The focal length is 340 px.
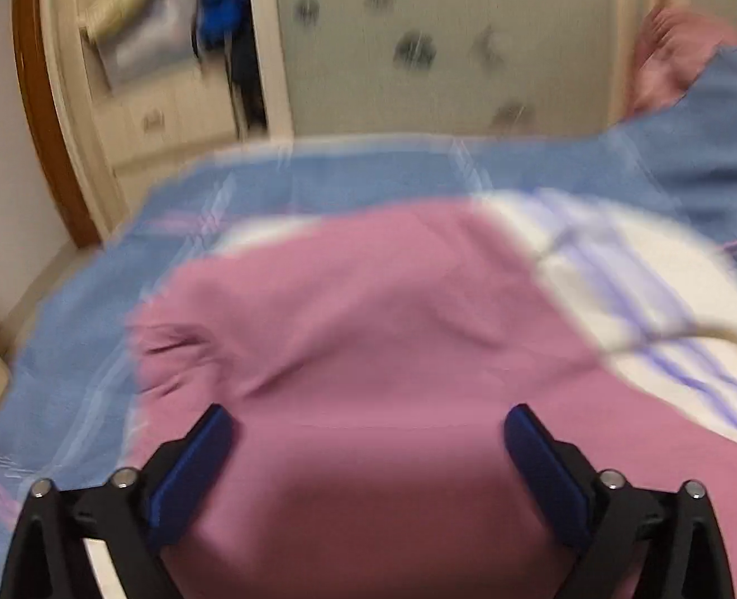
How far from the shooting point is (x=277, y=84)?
22.32 inches

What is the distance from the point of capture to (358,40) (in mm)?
522

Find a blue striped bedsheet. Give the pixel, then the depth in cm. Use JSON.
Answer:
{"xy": [86, 312], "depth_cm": 24.8}

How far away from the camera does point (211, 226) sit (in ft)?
1.060

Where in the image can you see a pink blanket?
(673, 55)

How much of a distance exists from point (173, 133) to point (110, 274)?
1.931 feet

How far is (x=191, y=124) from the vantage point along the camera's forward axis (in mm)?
668

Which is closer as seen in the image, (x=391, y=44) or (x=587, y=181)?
(x=587, y=181)

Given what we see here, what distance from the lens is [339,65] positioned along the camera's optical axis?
55.8cm

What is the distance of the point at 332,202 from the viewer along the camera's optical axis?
34.2 cm

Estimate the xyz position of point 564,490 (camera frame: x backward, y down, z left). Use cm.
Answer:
(-7.0, 5.0, -5.2)

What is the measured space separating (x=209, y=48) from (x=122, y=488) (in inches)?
32.03

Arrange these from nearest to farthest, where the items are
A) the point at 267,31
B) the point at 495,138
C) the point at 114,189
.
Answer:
1. the point at 267,31
2. the point at 495,138
3. the point at 114,189

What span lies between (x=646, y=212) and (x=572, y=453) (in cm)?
43.7

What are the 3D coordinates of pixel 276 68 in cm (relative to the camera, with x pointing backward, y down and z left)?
(-54.4, -45.2, 17.7)

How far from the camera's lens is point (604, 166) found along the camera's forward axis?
43.1 centimetres

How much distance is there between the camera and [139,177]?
0.748 metres

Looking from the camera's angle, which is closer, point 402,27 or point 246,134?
point 402,27

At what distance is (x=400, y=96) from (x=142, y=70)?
25.33 inches
